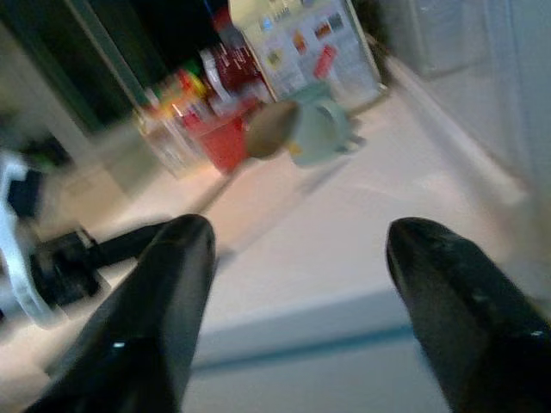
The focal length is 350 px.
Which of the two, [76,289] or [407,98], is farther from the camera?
[407,98]

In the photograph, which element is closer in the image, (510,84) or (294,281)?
(510,84)

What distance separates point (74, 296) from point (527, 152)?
0.295 meters

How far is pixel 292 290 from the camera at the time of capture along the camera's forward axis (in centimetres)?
24.8

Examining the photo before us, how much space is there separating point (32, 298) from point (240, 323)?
14.4cm

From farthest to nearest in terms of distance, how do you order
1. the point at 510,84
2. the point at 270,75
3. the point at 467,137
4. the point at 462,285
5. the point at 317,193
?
the point at 270,75, the point at 317,193, the point at 467,137, the point at 510,84, the point at 462,285

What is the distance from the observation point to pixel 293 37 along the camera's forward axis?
1.511 ft

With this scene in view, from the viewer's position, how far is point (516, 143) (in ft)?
0.521

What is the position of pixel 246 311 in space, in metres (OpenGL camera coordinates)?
(-0.021, -0.078, -0.251)

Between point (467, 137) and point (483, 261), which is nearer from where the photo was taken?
point (483, 261)

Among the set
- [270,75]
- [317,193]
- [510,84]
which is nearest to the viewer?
[510,84]

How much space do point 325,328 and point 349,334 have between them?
16 millimetres

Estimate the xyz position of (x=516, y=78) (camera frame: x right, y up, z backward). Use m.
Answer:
(0.099, 0.052, -0.143)

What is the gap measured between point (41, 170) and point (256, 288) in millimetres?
177

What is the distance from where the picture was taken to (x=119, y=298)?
0.210 ft

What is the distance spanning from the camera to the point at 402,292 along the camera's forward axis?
0.093m

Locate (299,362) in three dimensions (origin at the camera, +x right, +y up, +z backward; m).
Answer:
(0.018, -0.125, -0.274)

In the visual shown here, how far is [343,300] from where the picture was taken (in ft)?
0.719

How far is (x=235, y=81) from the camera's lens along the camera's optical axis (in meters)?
0.584

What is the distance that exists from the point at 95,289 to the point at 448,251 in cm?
26.7

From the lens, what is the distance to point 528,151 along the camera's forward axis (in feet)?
0.520

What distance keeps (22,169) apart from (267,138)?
20.3 cm

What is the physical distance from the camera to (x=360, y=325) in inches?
8.86
